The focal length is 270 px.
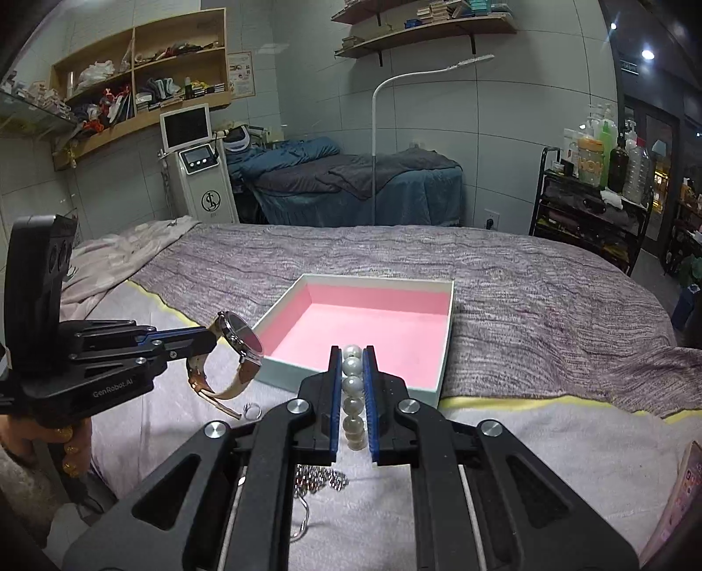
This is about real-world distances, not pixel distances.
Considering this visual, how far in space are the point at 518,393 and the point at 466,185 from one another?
140.9cm

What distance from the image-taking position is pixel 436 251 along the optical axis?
46.0cm

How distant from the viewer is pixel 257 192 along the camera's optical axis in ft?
5.83

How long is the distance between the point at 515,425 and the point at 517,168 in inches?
52.06

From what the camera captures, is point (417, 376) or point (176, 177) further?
point (176, 177)

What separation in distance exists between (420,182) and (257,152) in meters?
1.33

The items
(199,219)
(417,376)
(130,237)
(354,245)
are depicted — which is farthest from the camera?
(199,219)

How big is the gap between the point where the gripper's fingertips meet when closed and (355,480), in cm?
11.9

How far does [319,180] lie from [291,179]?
13.03 inches

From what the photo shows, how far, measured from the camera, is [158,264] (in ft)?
1.94

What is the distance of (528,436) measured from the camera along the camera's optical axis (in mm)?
157

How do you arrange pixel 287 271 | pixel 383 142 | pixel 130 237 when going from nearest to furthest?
1. pixel 287 271
2. pixel 130 237
3. pixel 383 142

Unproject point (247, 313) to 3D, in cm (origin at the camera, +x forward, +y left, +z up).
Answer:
(39.7, 16.0, -4.7)

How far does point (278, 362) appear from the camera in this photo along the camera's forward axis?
0.23 m

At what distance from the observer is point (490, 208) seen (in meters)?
1.29

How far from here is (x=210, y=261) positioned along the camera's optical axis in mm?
571

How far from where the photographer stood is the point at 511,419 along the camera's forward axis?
0.577 ft

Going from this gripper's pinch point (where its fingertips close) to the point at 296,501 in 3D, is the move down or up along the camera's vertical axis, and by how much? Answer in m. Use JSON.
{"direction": "down", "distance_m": 0.130}

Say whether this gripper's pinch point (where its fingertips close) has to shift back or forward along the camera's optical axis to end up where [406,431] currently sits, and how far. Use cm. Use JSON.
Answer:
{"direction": "back", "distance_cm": 5.9}

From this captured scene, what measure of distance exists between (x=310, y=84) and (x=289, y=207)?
1513 mm

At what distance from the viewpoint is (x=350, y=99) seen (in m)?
1.73

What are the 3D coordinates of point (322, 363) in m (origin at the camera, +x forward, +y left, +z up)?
(0.289, 0.030, -0.089)

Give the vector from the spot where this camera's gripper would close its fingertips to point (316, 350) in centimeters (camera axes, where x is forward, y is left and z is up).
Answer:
(18.0, 4.0, -4.2)

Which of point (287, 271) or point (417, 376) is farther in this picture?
point (287, 271)

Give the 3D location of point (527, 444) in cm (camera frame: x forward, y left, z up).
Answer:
(15.3, -14.2, -12.9)

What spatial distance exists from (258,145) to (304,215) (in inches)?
68.71

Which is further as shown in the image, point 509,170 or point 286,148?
point 286,148
